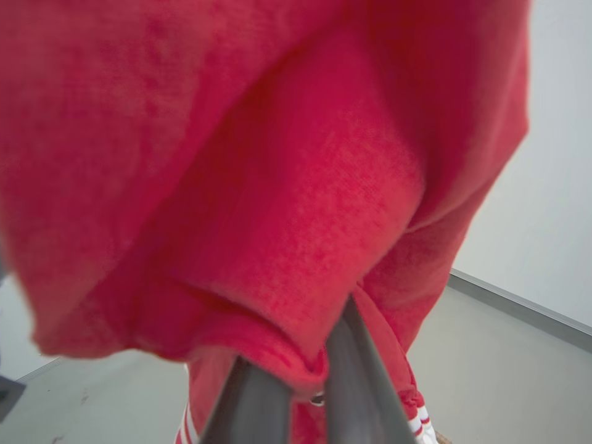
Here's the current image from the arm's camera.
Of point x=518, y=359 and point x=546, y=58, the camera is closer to point x=546, y=58.
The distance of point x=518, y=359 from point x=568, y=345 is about 13 centimetres.
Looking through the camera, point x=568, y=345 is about 65 centimetres away.
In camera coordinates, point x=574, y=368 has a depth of 60 centimetres.
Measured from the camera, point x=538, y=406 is 55 centimetres away.
